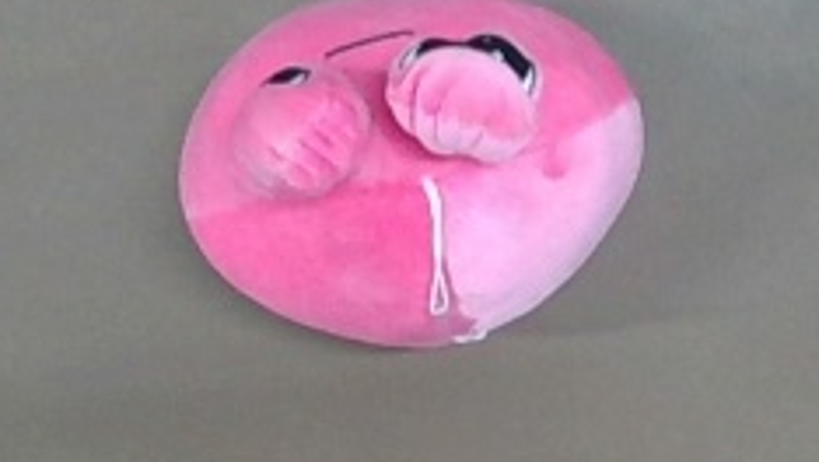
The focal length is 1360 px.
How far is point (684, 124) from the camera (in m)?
0.638
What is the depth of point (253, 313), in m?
0.653
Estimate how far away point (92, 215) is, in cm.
64.5
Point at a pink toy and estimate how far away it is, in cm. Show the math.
Pixel: (411, 155)
Endpoints: (209, 94), (607, 227)
Size in the image = √((607 - 209)² + (227 - 94)²) = 420 px
Physical size ≈ 16.4 cm
Distance = focal length × physical size / size in the image = 1360 × 16.4 / 420 = 53.1 cm
